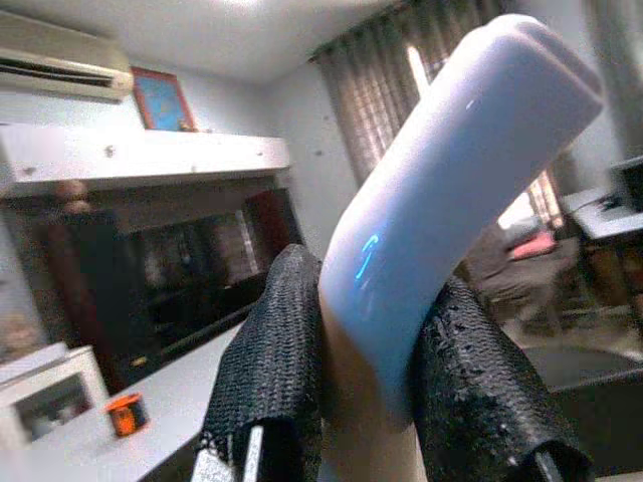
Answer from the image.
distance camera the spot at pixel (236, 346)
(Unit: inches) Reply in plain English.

The picture puts the spot at pixel (236, 346) at a depth of 2.5 in.

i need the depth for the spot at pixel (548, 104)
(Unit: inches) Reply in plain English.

From the look of it, the spot at pixel (548, 104) is 2.5 in from the camera.

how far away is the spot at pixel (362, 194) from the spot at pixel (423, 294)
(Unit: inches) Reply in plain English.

The Euclidean distance from the spot at pixel (423, 294) to the spot at pixel (362, 194) measures 0.8 in.

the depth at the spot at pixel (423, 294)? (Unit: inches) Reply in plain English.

The camera is separated from the spot at pixel (423, 294) by 2.7 in.

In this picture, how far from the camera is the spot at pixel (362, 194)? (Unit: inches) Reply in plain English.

The scene depth at the spot at pixel (362, 194) is 3.0 in.

